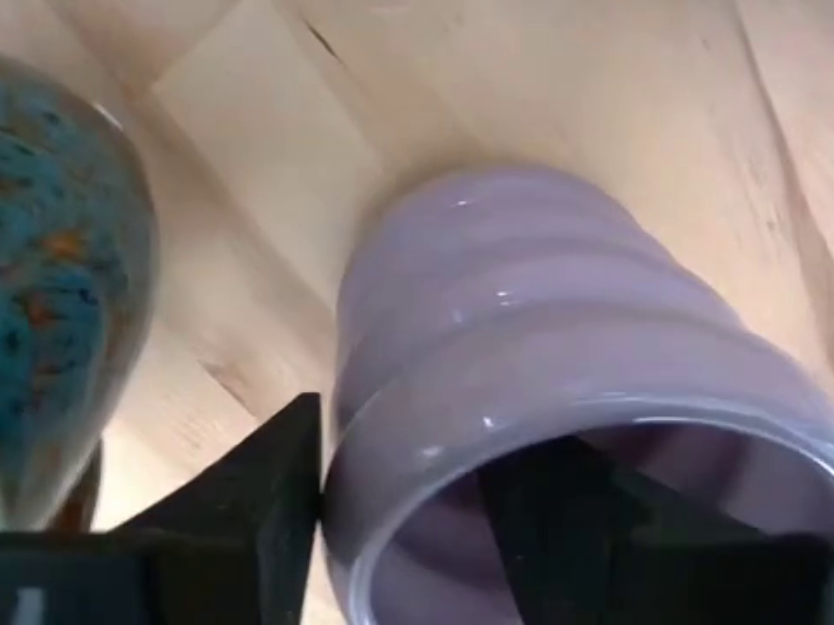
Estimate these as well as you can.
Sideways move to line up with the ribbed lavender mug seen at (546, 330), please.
right 0.019 meters
